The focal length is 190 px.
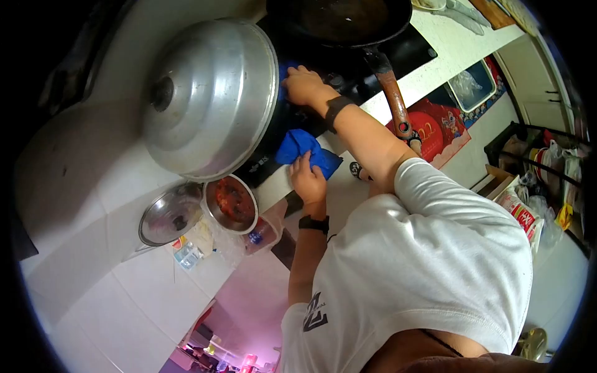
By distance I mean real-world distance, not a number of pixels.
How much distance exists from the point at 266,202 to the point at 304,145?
23.4cm

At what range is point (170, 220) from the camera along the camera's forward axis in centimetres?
49.4

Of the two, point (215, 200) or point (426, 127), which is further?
point (426, 127)

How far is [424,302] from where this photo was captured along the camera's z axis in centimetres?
13.6

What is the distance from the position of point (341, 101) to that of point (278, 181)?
0.33m

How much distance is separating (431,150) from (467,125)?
17.57 inches

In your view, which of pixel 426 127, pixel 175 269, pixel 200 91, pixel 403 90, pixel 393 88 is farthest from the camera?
pixel 426 127

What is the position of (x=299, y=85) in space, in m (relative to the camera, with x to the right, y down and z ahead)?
(-0.012, -0.238, 0.347)

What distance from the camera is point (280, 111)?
1.813ft

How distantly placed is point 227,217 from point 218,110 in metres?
0.42

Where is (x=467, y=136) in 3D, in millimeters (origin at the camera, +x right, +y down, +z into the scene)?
(1266, -491, 1015)

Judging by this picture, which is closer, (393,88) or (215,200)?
(393,88)

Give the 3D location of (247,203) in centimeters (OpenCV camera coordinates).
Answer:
(-18.6, 1.2, 60.7)

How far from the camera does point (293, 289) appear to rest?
0.40m

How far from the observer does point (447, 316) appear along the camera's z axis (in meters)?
0.11

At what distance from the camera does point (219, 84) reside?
0.24 meters

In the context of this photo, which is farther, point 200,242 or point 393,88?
point 200,242

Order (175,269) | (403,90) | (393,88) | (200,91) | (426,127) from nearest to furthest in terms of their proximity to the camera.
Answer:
(200,91) < (393,88) < (403,90) < (175,269) < (426,127)

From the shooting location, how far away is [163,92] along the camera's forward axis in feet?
0.75

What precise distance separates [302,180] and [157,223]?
1.517 ft

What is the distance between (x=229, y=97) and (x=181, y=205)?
405 millimetres

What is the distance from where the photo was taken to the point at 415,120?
3.520ft

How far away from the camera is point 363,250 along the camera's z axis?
0.771 feet
